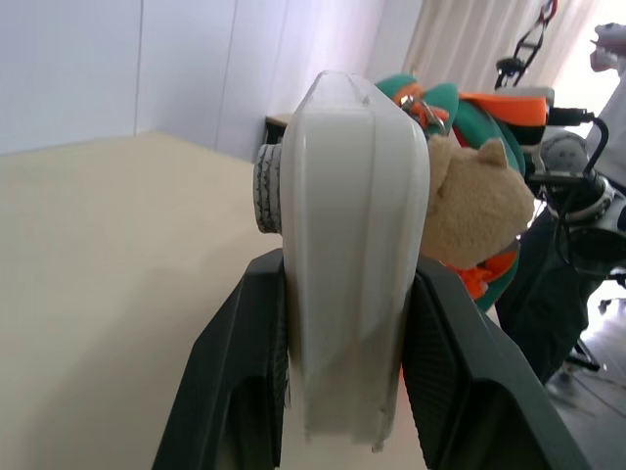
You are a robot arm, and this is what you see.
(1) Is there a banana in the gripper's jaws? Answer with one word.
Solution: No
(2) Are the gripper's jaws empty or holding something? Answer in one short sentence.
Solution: The jaws are holding a white object between them.
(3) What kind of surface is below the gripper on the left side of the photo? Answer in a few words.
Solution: A plain, cream-colored tabletop
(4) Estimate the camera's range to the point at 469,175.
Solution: 183 millimetres
